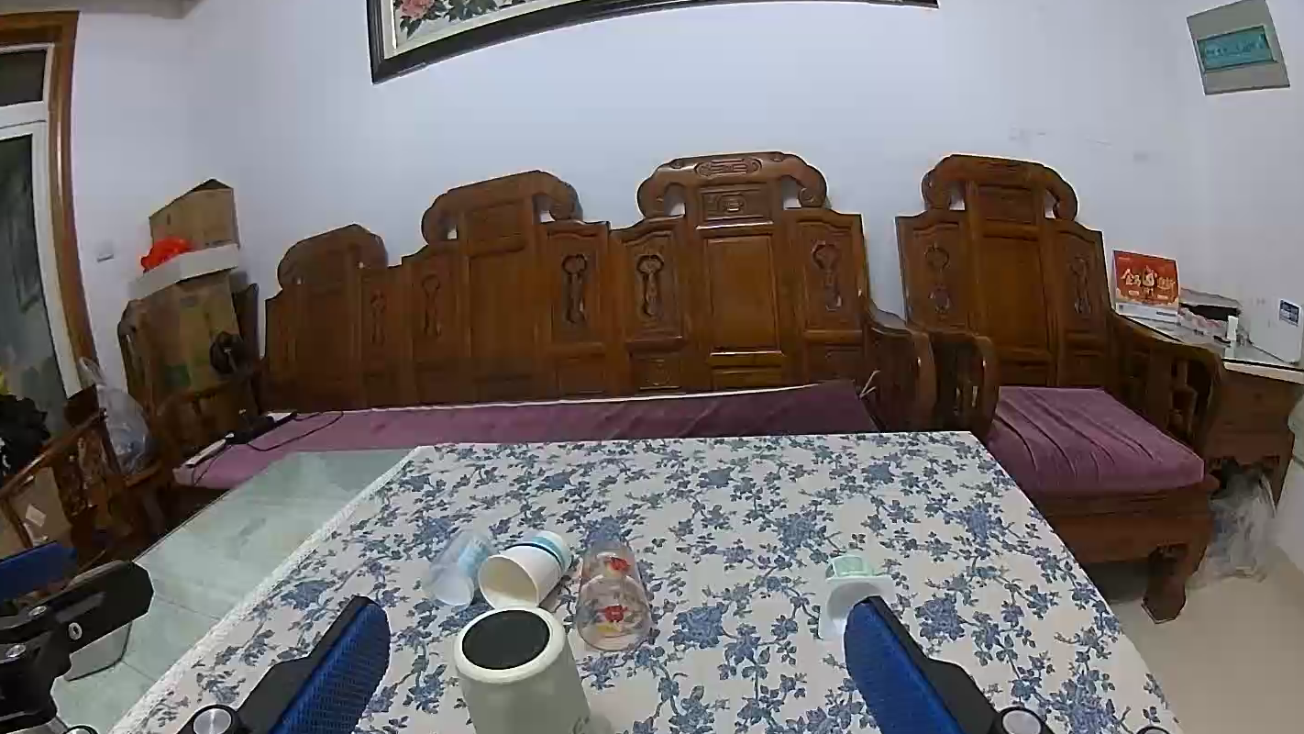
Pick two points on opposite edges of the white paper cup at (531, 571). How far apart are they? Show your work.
True span ≈ 10.4 cm
Edge pixels: (483, 597), (572, 550)
Span in pixels = √((572 - 483)² + (597 - 550)²) = 101 px
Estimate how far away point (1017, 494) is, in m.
0.609
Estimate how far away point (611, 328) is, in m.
1.580
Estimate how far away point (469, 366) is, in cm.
171.1
